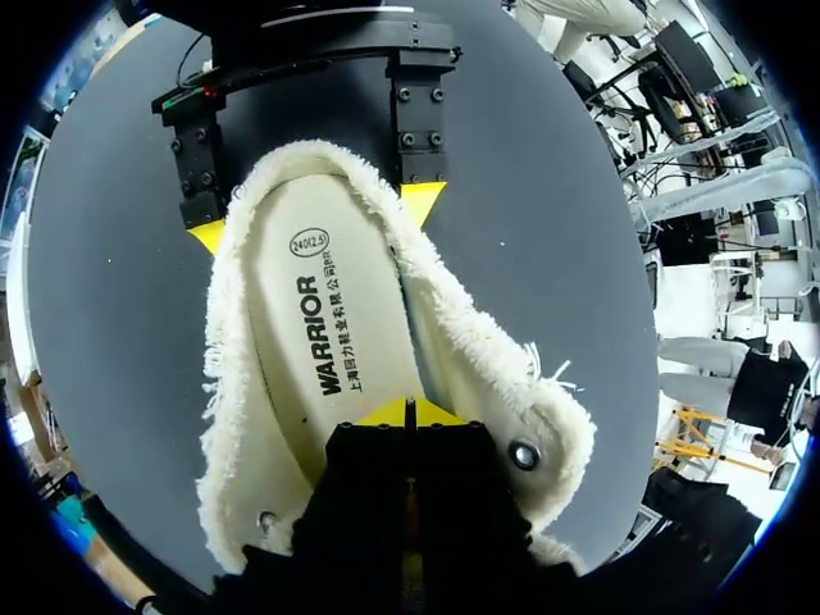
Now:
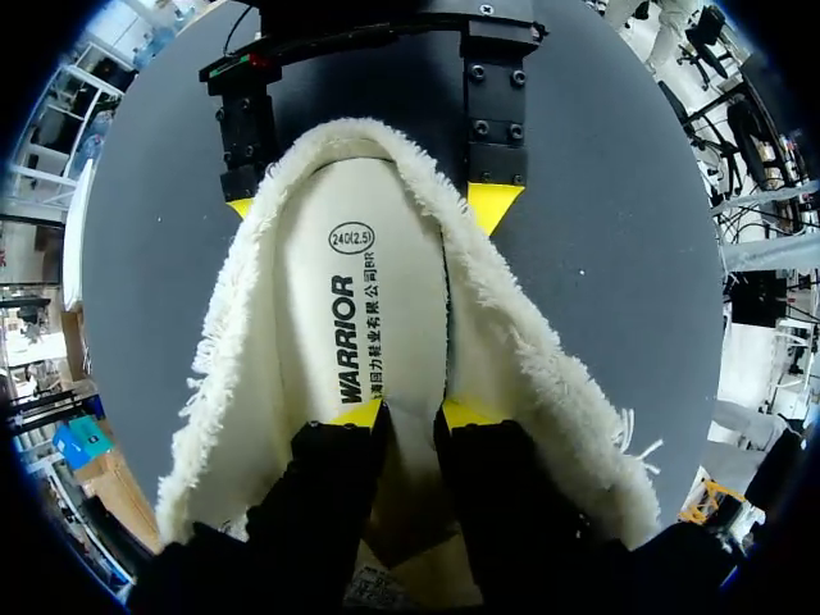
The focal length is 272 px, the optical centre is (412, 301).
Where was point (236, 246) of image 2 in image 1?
[219, 263]
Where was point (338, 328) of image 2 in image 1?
[309, 324]
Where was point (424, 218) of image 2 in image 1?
[370, 215]
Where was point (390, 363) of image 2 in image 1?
[359, 348]
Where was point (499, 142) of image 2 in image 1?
[423, 149]
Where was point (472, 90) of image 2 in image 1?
[399, 109]
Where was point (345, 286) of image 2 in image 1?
[309, 285]
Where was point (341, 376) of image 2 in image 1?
[318, 369]
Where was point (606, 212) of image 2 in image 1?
[518, 191]
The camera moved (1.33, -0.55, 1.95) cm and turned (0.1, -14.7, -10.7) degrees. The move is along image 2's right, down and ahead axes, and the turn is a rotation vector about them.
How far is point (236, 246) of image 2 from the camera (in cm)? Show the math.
In image 1: (219, 263)
Lens distortion: too large to triangulate
Depth ~ 7.1 cm
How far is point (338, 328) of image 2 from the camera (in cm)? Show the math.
In image 1: (309, 324)
Lens distortion: small
Corrected for the turn = (309, 324) rotated by (-0.1, 14.7, 10.7) degrees = (381, 311)
Shift in x = 381 - 338 = 43 px
Pixels from centre = 381 - 412 = -31 px
Depth = (focal length * move right - pixels from centre * move ahead) / shift = (272 * 1.33 - (-31) * 1.95) / 43 = (361.76 - (-60.45)) / 43 = 422.21 / 43 = 9.8 cm
